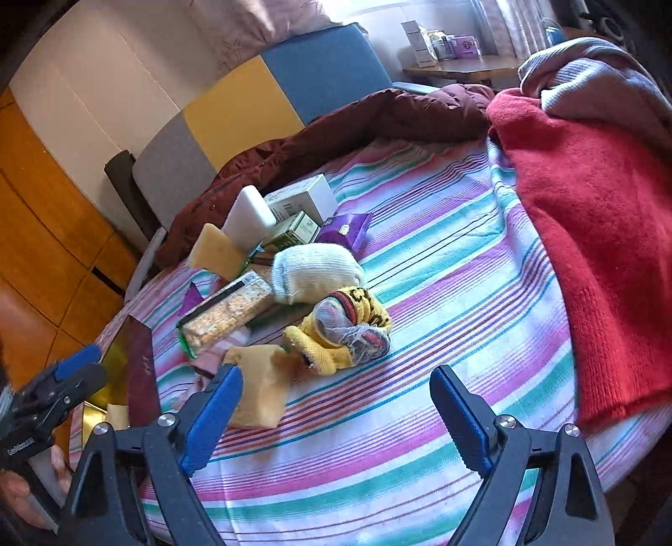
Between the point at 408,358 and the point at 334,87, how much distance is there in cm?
94.7

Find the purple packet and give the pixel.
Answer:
[344, 229]

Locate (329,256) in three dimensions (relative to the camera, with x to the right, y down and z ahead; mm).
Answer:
(-4, -32, 214)

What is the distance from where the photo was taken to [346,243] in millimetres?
252

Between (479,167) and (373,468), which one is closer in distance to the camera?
(373,468)

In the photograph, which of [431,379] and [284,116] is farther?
[284,116]

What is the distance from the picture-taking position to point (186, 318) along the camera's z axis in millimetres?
218

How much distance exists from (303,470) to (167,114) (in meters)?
1.43

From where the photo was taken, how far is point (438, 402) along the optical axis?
3.96 inches

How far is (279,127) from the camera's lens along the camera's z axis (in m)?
0.78

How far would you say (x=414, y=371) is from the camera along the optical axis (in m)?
0.17

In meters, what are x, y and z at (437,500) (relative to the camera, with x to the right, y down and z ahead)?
(0.061, 0.123, 0.109)

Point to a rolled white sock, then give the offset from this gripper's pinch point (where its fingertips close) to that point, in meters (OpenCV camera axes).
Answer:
[313, 270], offset (-0.018, -0.056, 0.080)

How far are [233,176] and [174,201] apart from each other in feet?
2.27

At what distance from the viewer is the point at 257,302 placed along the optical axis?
23.0 cm

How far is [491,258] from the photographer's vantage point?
194mm

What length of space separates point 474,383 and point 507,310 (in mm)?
61

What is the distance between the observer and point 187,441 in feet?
0.20

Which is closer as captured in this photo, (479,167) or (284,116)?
(479,167)
